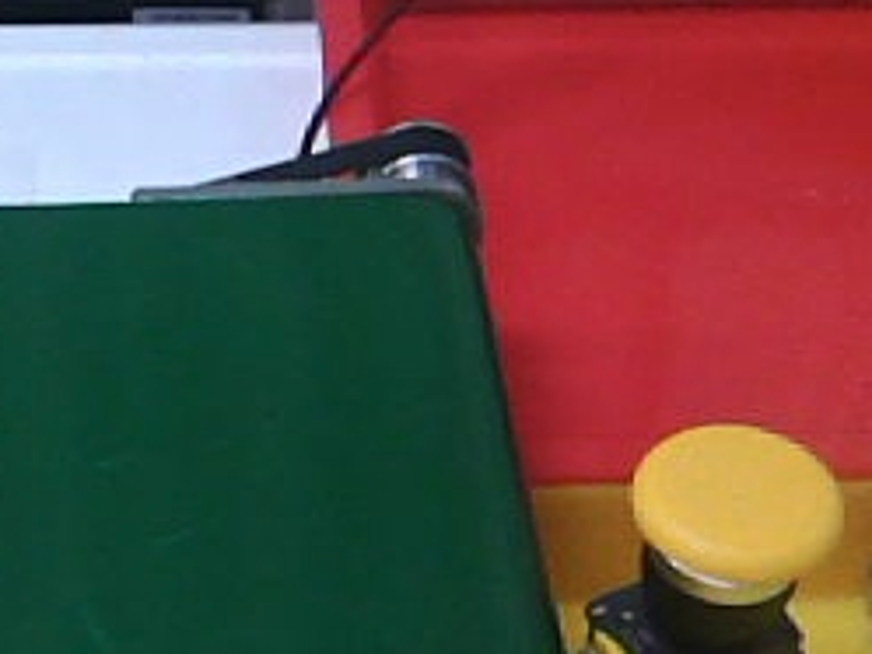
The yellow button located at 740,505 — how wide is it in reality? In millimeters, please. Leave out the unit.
37
